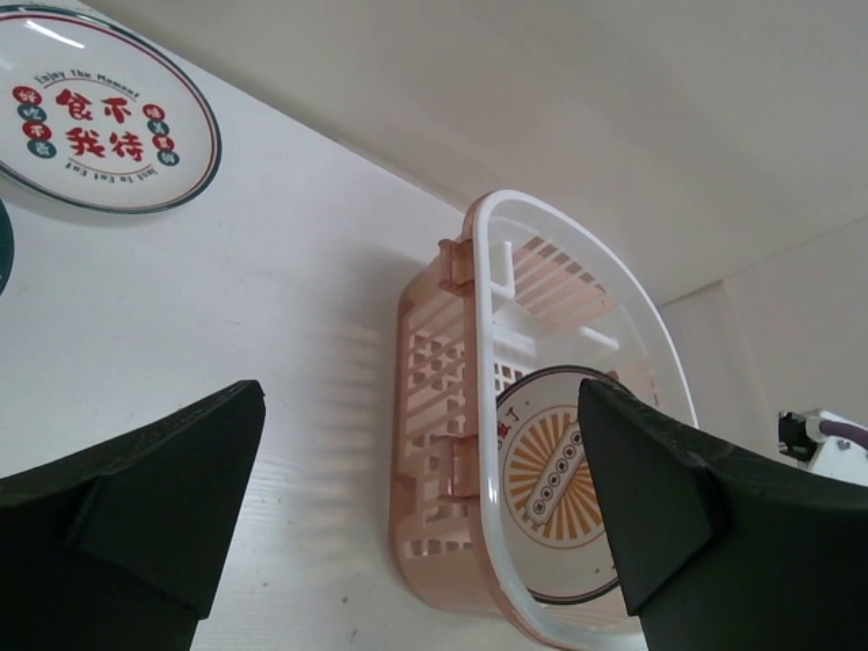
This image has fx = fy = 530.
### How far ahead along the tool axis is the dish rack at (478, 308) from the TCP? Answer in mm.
201

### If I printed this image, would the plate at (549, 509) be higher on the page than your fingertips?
no

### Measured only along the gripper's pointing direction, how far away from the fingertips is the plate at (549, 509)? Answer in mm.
82

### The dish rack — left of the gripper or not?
no

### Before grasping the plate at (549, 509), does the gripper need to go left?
no

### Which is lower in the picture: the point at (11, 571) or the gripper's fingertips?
the point at (11, 571)

